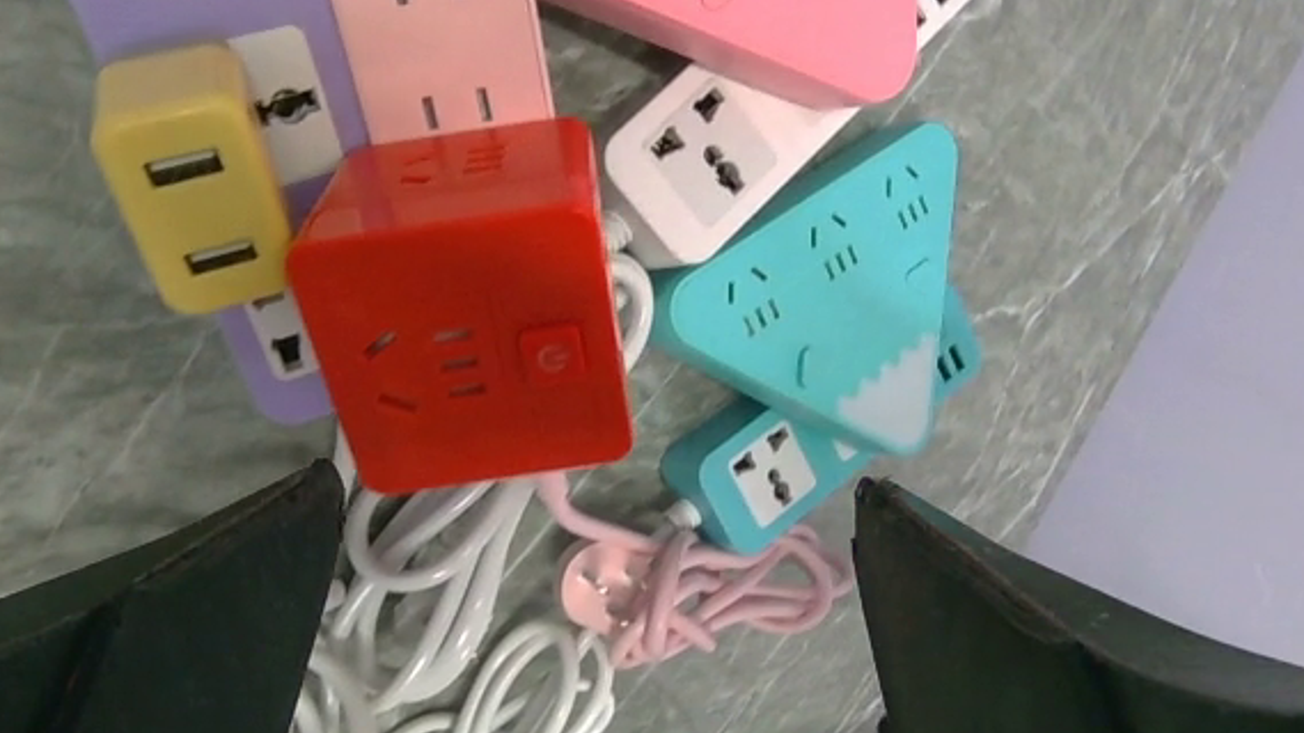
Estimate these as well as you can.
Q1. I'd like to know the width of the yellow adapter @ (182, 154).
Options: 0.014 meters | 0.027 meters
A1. 0.027 meters

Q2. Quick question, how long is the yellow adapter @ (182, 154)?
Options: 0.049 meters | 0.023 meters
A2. 0.049 meters

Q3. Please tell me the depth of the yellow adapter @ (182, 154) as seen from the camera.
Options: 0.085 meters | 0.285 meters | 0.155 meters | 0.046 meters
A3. 0.155 meters

